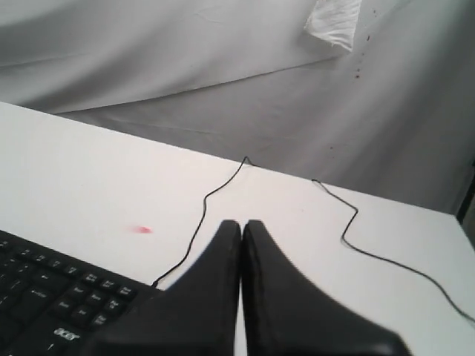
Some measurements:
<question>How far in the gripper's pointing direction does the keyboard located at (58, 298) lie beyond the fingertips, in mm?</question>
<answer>166</answer>
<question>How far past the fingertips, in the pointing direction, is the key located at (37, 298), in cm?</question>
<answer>16.3</answer>
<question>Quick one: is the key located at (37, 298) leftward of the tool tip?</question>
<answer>yes</answer>
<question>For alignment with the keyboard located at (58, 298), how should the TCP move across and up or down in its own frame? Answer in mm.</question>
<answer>left by 158, down by 154</answer>
